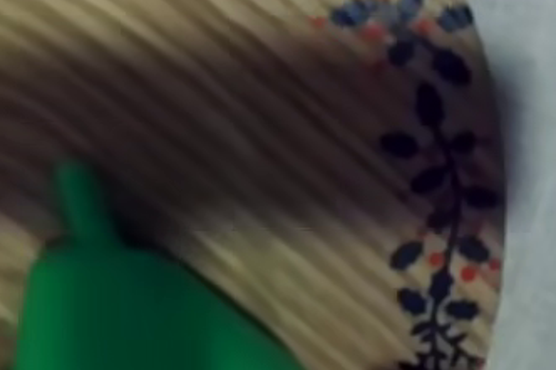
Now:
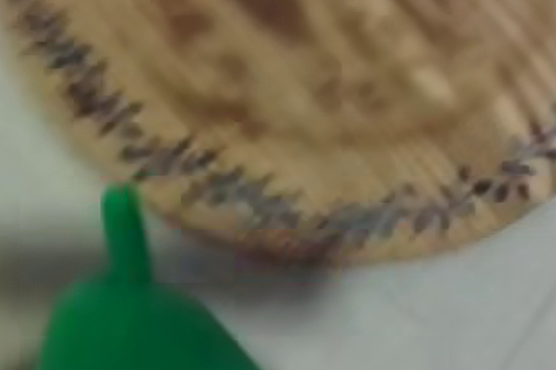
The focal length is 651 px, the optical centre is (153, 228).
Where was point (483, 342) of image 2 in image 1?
out of view
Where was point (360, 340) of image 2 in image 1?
out of view
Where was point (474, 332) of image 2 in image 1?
out of view
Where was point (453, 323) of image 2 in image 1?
out of view
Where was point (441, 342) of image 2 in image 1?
out of view
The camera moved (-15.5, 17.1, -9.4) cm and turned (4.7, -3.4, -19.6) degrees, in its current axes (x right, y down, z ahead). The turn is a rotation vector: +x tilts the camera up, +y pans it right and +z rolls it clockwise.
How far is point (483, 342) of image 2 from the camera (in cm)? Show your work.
In image 1: out of view, so can't triangulate
Depth ≈ 23.1 cm
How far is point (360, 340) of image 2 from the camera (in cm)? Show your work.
In image 1: out of view, so can't triangulate
Depth ≈ 24.1 cm
